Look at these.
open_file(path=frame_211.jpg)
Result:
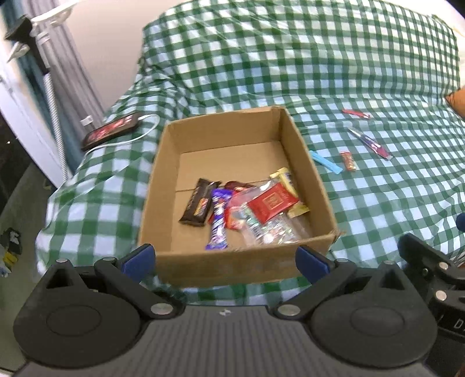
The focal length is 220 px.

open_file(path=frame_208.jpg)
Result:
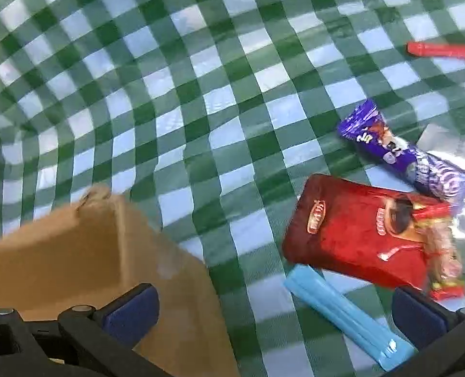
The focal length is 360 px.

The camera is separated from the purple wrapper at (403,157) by 24.7 cm.
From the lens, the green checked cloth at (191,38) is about 38.8 cm away.
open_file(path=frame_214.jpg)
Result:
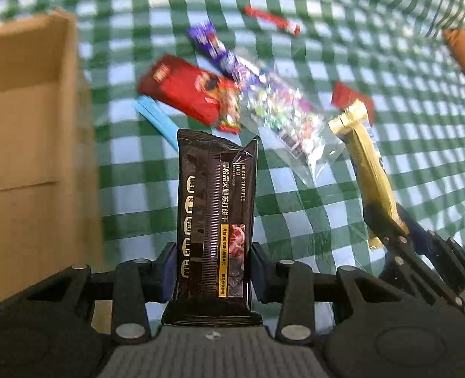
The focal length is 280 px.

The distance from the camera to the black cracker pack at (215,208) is 13.9 cm.
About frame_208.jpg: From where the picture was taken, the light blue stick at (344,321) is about 22.8 cm away.
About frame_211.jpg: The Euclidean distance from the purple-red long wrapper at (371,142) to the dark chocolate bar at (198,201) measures 49.5 cm.
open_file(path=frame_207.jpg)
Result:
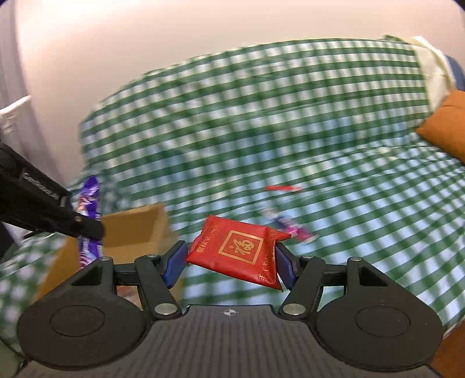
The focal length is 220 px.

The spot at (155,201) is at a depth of 73.0 cm.
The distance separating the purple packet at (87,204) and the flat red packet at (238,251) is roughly 15.7 cm.
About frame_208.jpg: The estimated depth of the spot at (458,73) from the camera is 28.4 cm.
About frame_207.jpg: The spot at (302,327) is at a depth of 4.8 cm.
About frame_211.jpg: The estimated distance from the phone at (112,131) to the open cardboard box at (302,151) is 41.0 cm.
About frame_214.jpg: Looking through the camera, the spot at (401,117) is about 44.1 cm away.
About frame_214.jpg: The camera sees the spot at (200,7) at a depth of 39.0 cm.
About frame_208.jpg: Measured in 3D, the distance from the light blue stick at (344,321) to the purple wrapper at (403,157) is 12.9 cm.
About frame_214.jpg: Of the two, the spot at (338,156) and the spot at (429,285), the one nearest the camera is the spot at (429,285).
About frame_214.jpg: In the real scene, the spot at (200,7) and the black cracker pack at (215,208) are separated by 39.9 cm, point to point.
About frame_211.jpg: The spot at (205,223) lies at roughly 40.8 cm from the camera.
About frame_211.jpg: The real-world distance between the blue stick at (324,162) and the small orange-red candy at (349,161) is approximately 6.4 cm.
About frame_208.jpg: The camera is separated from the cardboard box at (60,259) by 22.6 cm.
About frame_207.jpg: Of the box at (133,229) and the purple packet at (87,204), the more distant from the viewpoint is the box.
